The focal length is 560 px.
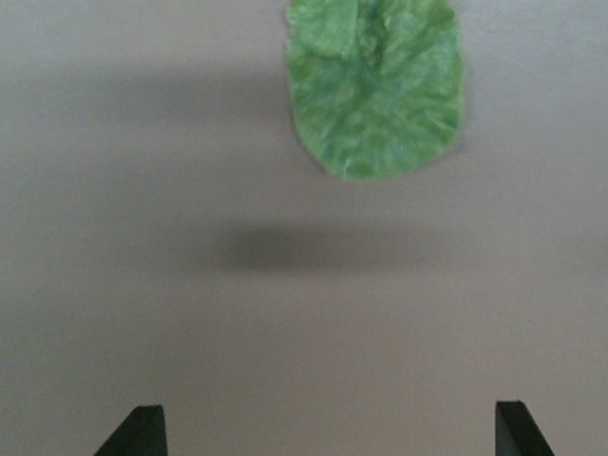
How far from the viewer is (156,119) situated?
34.7 cm

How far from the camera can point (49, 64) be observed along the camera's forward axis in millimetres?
347

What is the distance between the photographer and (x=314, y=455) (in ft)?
1.327

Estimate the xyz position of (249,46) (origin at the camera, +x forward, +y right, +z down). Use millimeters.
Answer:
(326, -31, -105)

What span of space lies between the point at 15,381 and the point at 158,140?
211mm

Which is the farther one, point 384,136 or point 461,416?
point 461,416

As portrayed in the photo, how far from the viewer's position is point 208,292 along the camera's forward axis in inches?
14.86

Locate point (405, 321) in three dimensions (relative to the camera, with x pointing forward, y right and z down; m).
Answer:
(0.362, 0.066, 0.061)

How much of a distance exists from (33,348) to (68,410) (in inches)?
2.05

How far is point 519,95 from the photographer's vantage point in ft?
1.011

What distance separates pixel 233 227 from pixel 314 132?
0.265 feet

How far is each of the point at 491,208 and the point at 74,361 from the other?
30.2 cm

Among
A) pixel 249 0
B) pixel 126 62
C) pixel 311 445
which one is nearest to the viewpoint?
pixel 249 0

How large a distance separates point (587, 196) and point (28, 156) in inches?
13.62

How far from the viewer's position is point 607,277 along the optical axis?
13.05 inches

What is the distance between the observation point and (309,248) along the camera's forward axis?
35.7cm

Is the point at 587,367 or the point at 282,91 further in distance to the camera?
the point at 587,367

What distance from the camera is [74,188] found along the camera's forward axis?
1.213 feet

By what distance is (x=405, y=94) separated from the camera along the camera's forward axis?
12.47 inches

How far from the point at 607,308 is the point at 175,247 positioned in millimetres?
279

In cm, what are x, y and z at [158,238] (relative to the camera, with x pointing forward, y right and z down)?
(37.1, -9.2, 0.7)

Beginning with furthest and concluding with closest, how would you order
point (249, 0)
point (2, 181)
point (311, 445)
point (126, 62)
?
point (311, 445) → point (2, 181) → point (126, 62) → point (249, 0)

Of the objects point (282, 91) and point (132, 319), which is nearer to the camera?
point (282, 91)
